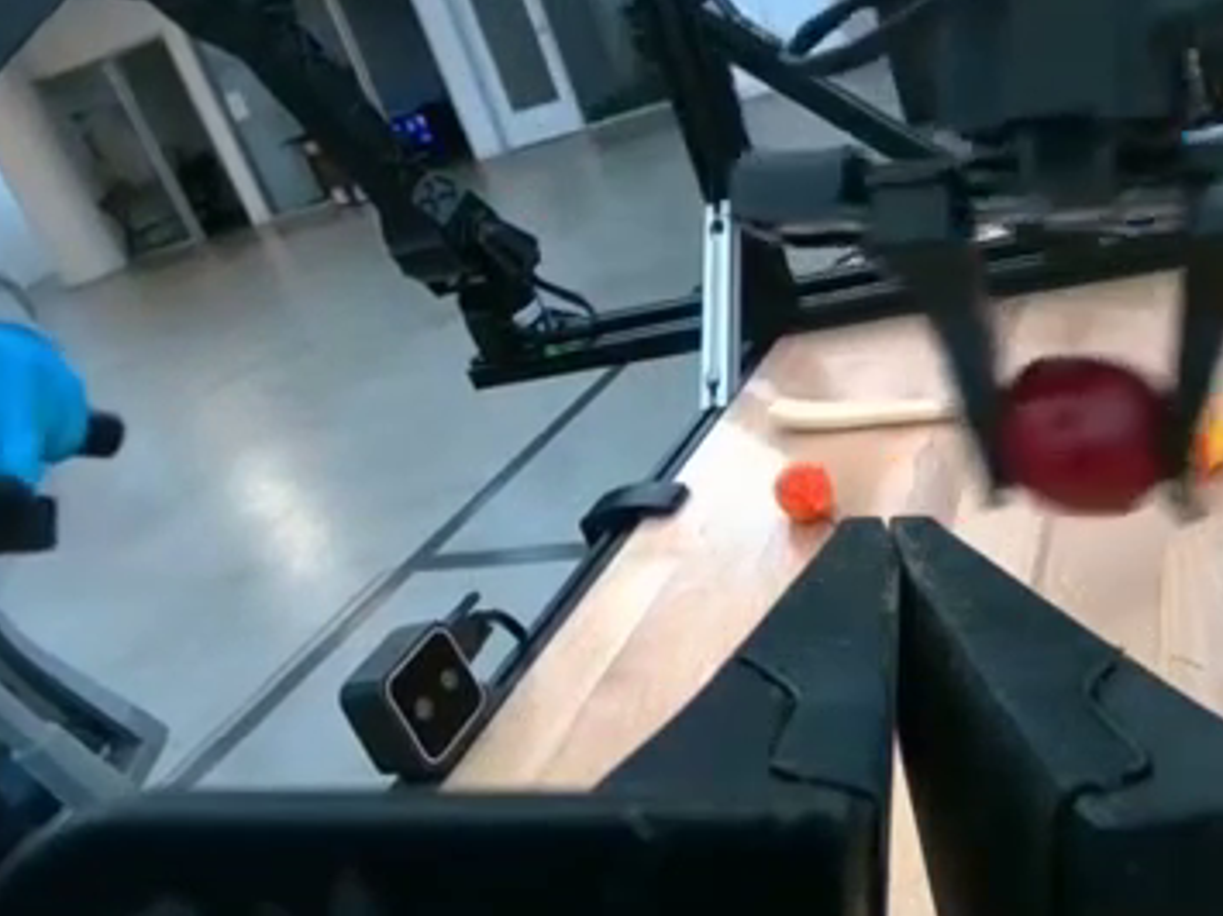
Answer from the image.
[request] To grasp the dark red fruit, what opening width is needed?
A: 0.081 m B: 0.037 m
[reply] B
